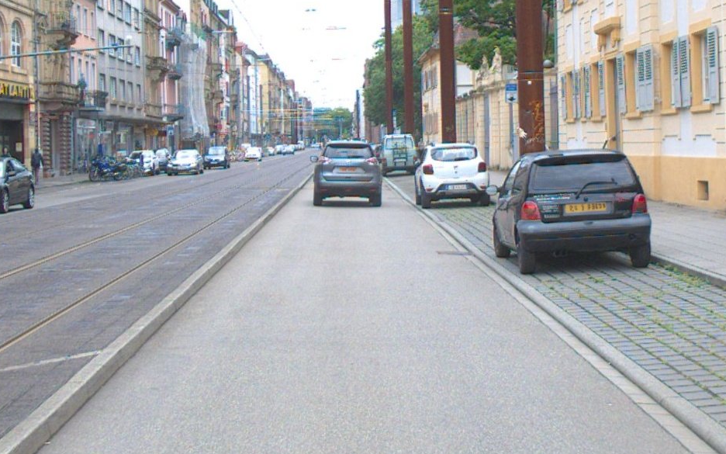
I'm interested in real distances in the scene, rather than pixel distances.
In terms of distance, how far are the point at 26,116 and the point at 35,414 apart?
200 feet

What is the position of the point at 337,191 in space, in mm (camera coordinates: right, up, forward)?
(-646, 877, 32358)

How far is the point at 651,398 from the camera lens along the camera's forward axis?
7835 mm

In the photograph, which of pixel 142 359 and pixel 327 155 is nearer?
pixel 142 359

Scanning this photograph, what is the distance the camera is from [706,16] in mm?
23181

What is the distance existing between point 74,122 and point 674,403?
7254 centimetres

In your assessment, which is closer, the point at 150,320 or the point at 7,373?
the point at 7,373

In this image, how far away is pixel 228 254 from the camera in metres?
16.8

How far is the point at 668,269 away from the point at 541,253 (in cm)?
152

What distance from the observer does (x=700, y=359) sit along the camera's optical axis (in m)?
8.78

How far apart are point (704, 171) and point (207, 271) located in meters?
12.5

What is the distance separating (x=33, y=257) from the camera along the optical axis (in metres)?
16.9

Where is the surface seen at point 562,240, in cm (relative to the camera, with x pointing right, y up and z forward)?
(235, -14, 1476)

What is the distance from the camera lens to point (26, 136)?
6537 centimetres

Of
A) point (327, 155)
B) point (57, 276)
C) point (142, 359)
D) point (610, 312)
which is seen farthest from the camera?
point (327, 155)

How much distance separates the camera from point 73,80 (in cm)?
7686

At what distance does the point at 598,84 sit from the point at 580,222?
19.0 meters

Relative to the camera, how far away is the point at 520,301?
1259 centimetres

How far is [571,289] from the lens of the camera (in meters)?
13.3

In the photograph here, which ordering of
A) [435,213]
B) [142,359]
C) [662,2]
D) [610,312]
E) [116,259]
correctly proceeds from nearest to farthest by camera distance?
[142,359], [610,312], [116,259], [662,2], [435,213]

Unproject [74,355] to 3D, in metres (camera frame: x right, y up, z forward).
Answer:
(-1.99, -0.84, 8.68)

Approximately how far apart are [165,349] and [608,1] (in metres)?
22.9

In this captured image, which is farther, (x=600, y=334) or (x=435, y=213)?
(x=435, y=213)
